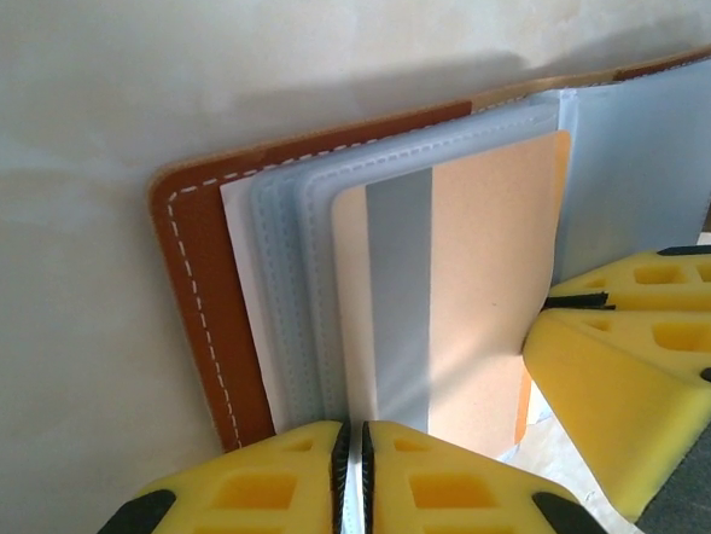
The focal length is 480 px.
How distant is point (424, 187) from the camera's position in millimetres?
77

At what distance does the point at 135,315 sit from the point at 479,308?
0.064 m

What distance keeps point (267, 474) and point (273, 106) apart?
5.5 centimetres

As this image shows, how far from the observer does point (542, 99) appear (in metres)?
0.092

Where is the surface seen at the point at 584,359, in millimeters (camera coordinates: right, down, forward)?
(46, 19, 96)

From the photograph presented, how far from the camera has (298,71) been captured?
2.79 inches

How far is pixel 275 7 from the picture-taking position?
66 millimetres

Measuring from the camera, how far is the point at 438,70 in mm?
85

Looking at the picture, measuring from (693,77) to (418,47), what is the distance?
0.257 ft

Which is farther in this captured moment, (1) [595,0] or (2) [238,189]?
(1) [595,0]

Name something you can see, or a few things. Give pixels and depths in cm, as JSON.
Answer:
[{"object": "tan credit card", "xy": [490, 289], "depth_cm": 9.7}, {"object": "open card holder", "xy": [207, 301], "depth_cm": 6.9}]

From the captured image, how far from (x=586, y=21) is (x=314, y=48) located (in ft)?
0.222

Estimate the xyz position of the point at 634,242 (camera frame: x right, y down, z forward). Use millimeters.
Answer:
(76, -7, 129)

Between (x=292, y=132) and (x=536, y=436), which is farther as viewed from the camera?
(x=536, y=436)

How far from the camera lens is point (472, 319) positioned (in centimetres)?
9.7

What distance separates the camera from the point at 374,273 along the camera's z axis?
78 millimetres

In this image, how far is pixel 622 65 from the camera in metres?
0.115

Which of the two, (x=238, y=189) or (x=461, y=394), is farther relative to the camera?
(x=461, y=394)
